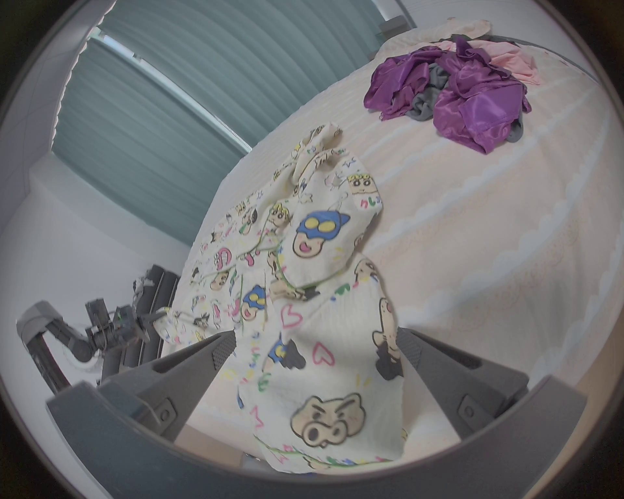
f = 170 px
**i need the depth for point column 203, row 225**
about 31.6 in

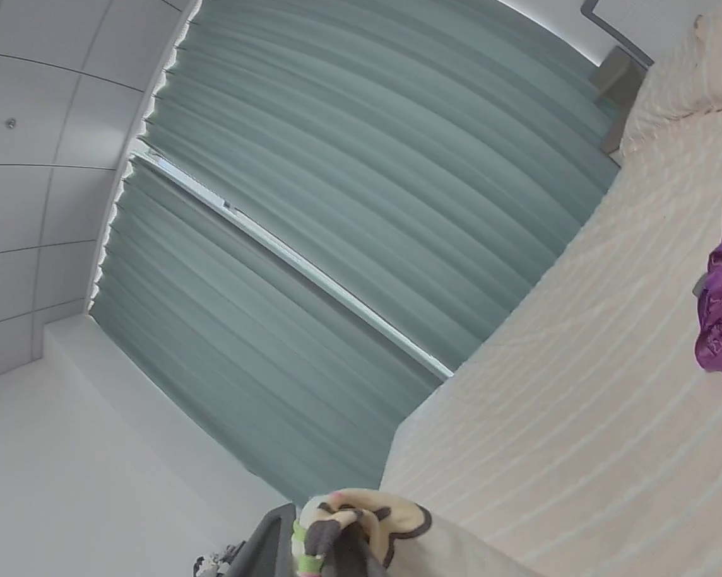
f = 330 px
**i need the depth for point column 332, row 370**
about 74.5 in

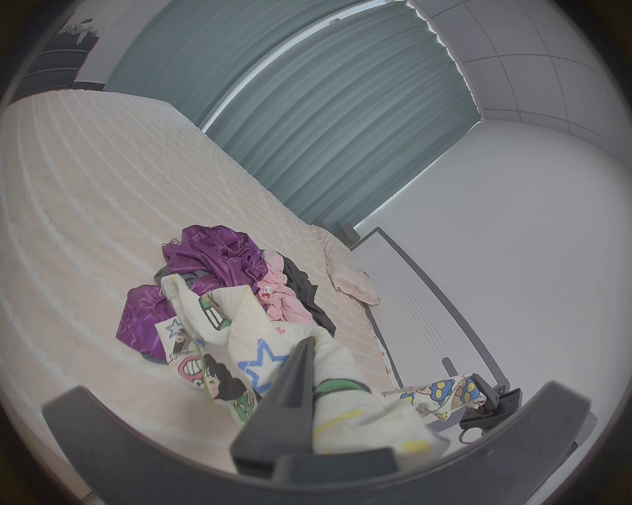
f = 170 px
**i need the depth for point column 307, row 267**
about 32.0 in

